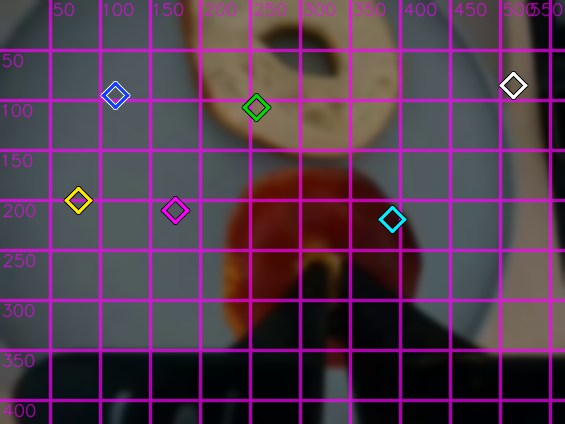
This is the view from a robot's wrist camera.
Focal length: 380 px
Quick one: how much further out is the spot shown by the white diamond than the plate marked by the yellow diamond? 0.044 m
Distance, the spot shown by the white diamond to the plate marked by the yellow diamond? 0.257 m
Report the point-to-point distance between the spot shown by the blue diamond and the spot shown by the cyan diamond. 0.144 m
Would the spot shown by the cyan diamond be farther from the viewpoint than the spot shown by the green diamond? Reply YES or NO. NO
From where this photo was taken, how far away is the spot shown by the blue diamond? 0.188 m
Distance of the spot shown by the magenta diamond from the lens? 0.194 m
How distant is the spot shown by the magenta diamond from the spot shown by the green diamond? 0.065 m
